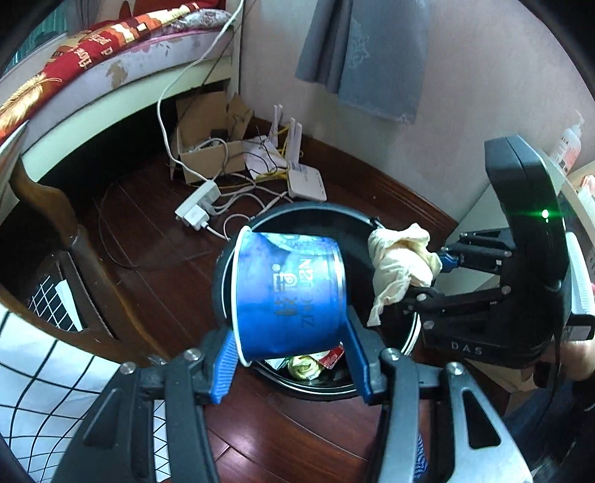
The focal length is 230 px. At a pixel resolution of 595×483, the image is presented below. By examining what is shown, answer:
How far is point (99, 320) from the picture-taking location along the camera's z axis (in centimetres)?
31.3

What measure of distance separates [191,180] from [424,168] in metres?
0.694

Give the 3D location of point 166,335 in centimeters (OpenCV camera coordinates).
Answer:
(-25.8, 17.1, 40.5)

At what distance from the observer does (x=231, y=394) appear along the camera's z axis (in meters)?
0.358

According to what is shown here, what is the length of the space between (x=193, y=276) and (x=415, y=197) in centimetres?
67.3

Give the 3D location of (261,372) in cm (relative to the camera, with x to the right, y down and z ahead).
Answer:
(-2.5, 10.4, 17.9)

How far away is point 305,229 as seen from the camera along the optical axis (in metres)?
0.329

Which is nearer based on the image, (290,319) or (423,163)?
(290,319)

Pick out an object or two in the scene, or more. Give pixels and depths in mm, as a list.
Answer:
- dark wood floor [156,260]: 497 mm
- power strip [197,210]: 527 mm
- blue paper cup [290,294]: 100 mm

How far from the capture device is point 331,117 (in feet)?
2.065

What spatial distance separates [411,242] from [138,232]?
647 mm

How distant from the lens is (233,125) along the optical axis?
0.681m

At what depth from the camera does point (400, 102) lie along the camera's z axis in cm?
33.6

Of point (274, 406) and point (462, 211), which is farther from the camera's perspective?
point (462, 211)

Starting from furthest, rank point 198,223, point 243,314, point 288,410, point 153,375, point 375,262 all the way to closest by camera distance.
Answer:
point 198,223 → point 288,410 → point 375,262 → point 243,314 → point 153,375

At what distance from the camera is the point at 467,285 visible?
34.4cm

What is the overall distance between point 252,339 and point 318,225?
0.807ft

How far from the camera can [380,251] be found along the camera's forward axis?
0.161 m
